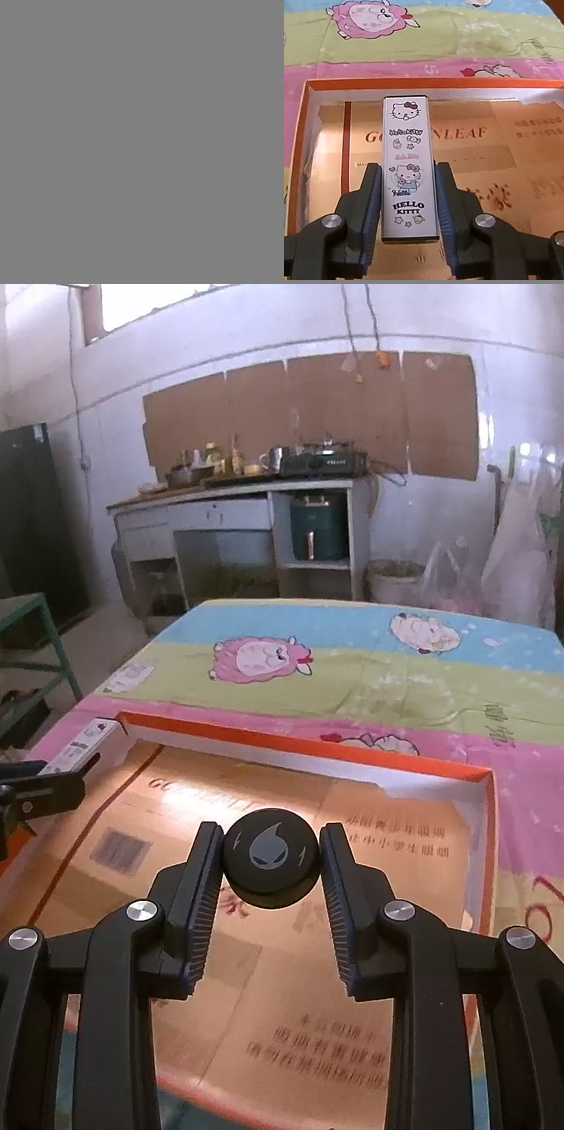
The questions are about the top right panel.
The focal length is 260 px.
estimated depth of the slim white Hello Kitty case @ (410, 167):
11.8 centimetres
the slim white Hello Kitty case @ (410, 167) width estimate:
2.4 centimetres
